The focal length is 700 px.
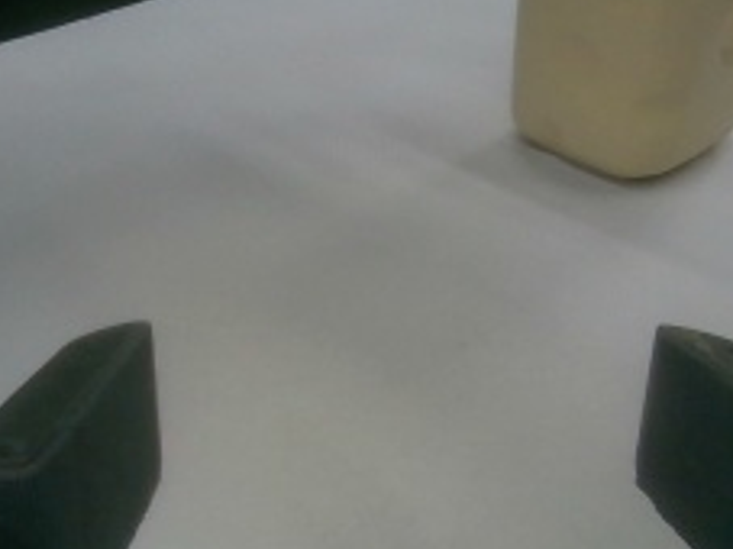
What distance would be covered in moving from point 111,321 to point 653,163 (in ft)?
0.739

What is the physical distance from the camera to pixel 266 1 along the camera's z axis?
527 mm

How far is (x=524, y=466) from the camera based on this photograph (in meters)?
0.197

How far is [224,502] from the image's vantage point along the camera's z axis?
7.47 inches

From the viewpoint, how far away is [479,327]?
24.3cm

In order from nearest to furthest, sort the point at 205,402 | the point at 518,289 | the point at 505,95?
1. the point at 205,402
2. the point at 518,289
3. the point at 505,95

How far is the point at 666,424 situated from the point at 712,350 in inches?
0.47

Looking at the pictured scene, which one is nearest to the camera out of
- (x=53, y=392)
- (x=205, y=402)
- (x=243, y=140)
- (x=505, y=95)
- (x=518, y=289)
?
(x=53, y=392)

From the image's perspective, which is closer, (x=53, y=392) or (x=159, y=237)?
(x=53, y=392)

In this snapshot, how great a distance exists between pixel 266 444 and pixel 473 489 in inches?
2.42

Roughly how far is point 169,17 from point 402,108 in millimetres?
227

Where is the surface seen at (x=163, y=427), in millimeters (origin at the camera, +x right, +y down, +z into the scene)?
(-63, 47, 211)

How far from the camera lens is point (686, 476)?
0.303ft

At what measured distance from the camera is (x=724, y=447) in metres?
0.085

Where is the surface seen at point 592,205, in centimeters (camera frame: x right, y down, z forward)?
(9.4, -2.9, 30.0)

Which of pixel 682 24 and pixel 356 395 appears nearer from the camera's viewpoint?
pixel 356 395

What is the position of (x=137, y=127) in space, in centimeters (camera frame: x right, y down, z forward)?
(-12.2, -7.8, 37.3)

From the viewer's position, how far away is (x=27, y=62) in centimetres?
45.3

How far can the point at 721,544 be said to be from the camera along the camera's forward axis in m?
0.085

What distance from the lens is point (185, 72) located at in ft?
1.409

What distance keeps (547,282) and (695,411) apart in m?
0.172

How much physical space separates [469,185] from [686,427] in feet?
0.759

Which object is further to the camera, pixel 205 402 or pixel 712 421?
pixel 205 402
